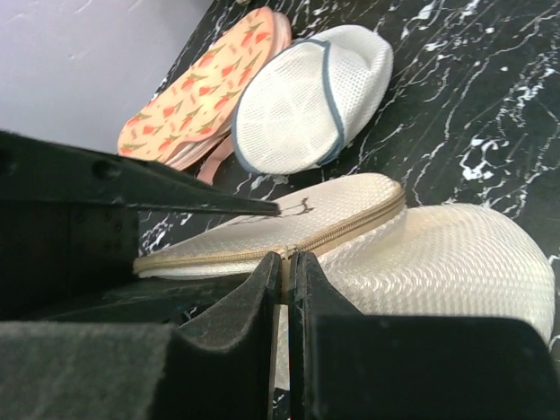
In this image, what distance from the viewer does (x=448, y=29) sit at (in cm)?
38.6

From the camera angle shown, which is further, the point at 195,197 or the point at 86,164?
the point at 195,197

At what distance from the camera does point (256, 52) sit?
50.7 centimetres

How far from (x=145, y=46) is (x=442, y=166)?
22.96 inches

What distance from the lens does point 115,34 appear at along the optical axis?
2.209 feet

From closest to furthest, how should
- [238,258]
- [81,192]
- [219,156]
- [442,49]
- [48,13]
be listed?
[81,192], [238,258], [442,49], [219,156], [48,13]

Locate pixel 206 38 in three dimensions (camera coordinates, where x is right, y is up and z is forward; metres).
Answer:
(-0.122, 0.290, 0.667)

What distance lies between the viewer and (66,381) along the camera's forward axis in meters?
0.03

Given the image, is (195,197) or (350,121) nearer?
(195,197)

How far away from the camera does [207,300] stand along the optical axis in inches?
6.50

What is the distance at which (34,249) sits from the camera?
0.15 metres

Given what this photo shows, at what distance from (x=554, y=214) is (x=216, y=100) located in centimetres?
42.4

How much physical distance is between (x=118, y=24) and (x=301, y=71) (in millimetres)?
400

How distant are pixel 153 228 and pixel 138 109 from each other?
0.941 ft

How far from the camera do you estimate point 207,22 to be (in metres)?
0.68

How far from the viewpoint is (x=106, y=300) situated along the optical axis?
0.16 metres

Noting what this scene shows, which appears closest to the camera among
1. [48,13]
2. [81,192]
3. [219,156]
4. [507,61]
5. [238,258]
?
[81,192]

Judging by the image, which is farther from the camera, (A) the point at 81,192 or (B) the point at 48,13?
(B) the point at 48,13

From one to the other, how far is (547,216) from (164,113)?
1.741ft

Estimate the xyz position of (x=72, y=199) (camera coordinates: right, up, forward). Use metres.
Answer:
(-0.074, 0.004, 0.144)

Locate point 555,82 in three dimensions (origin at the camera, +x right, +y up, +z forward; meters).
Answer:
(0.231, 0.108, 0.308)

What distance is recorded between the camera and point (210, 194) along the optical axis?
0.17 m

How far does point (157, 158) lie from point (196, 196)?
1.431 feet
